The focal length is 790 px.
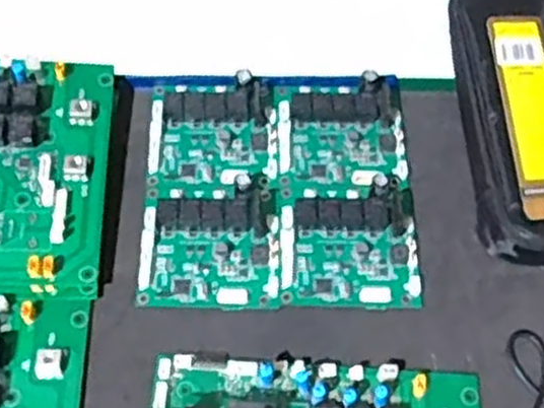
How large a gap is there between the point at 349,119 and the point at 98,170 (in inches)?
7.24

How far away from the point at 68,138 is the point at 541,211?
32.5cm

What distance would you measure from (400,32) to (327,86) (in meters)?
0.363

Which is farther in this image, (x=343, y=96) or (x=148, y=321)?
(x=343, y=96)

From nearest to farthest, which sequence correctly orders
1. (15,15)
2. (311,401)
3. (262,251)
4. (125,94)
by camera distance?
(311,401) → (262,251) → (125,94) → (15,15)

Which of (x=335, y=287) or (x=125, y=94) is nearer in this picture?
(x=335, y=287)

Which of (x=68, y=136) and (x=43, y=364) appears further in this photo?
(x=68, y=136)

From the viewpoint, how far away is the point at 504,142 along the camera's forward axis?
0.539 metres

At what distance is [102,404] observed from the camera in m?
0.483

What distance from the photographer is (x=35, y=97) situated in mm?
554

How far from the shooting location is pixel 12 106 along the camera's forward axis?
0.547m

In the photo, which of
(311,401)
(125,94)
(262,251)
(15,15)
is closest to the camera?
(311,401)

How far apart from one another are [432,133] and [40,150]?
0.927 feet

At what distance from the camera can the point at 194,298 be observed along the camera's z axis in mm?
521

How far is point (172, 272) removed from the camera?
529 mm

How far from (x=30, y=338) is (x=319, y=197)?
21.2 centimetres

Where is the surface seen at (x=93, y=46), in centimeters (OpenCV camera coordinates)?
(-21.1, -18.7, 93.4)

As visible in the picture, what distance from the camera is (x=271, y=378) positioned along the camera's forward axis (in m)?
0.492

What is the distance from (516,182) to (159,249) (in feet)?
0.802

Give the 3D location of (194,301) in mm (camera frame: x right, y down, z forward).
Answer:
(-51, 64, 520)

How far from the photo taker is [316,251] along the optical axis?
53.9 cm

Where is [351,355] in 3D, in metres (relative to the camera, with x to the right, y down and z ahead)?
(0.051, 0.097, 0.507)

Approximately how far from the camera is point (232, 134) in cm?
58.1
